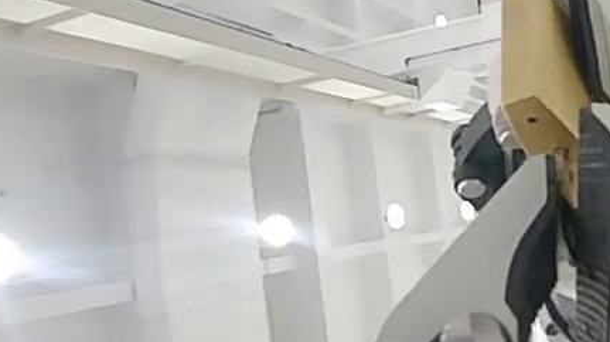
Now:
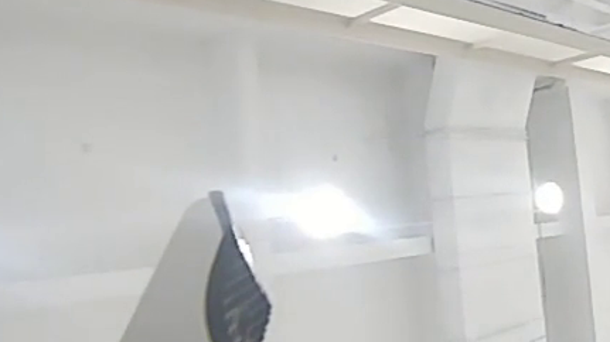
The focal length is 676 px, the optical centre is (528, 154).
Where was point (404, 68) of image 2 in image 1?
[97, 86]
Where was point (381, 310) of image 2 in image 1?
out of view
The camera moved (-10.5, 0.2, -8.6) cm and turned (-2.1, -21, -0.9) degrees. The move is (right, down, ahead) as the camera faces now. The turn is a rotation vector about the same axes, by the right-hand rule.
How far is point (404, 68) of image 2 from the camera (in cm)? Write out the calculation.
Match in image 1: (97, 86)
Lens distortion: too large to triangulate
Estimated depth ≈ 367.3 cm
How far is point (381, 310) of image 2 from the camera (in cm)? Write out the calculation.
Match in image 1: out of view, so can't triangulate
Estimated depth ≈ 331.3 cm
